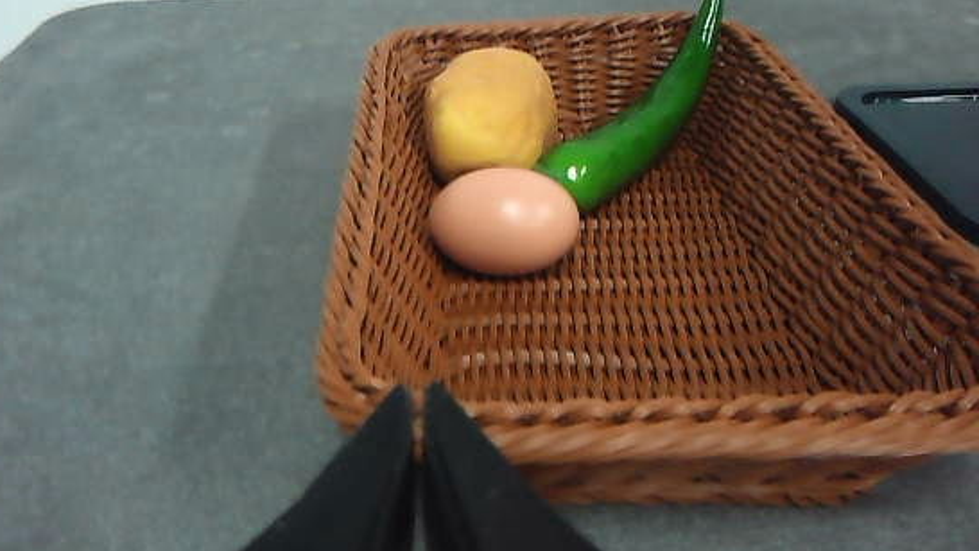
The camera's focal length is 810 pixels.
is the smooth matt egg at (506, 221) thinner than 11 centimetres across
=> Yes
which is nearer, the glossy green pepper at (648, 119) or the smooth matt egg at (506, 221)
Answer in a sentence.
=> Between the glossy green pepper at (648, 119) and the smooth matt egg at (506, 221), the lens is nearest to the smooth matt egg.
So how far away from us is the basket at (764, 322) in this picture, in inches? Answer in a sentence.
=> The basket at (764, 322) sits 12 inches from the camera.
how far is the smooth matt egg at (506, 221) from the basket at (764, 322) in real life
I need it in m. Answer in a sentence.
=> The vector from the basket at (764, 322) to the smooth matt egg at (506, 221) has a length of 0.10 metres.
